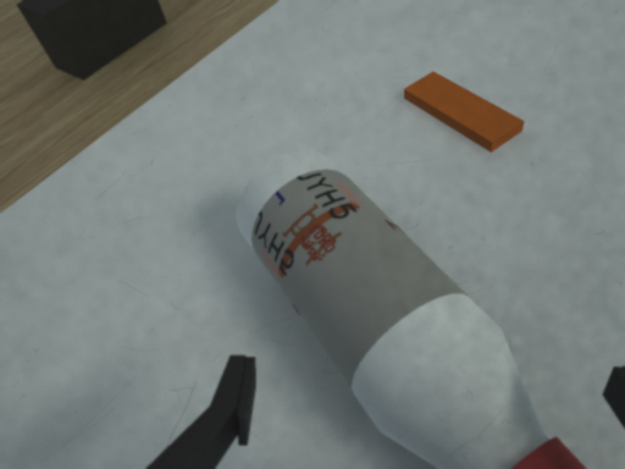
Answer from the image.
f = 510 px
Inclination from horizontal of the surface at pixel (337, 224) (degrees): 1
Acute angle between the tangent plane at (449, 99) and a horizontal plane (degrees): 0
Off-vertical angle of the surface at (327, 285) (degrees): 54
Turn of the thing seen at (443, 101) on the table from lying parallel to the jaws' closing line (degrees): 53
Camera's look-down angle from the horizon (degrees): 50
